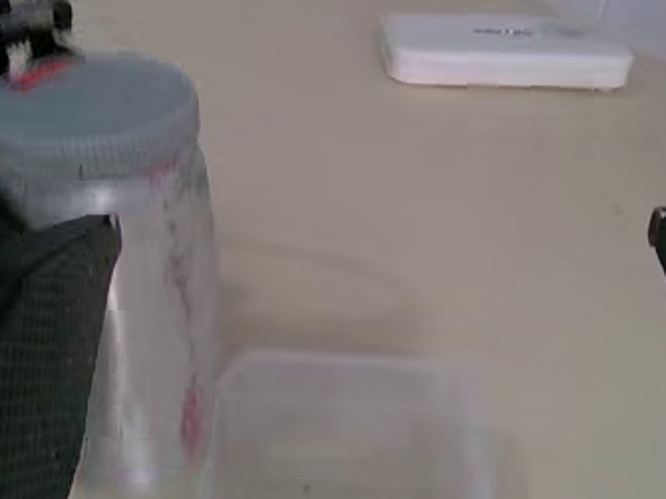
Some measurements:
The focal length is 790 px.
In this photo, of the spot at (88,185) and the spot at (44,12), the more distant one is the spot at (44,12).
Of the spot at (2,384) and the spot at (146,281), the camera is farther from the spot at (146,281).
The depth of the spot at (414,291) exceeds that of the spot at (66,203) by 228 mm.
